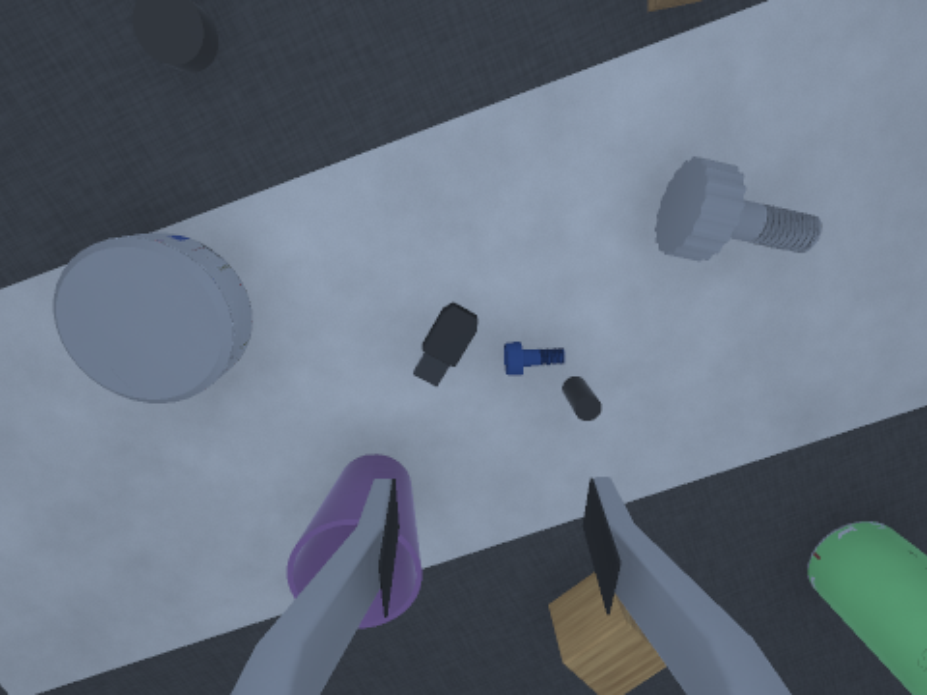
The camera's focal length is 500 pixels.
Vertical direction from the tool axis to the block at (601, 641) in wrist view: down
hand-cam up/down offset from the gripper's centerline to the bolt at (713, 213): up 6.5 centimeters
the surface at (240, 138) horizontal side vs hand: left
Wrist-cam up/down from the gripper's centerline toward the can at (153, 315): up
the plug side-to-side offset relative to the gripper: left 1.8 centimeters
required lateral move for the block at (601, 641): right
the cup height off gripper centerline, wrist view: down 6.4 centimeters
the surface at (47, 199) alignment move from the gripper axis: left 22.3 centimeters and up 6.4 centimeters
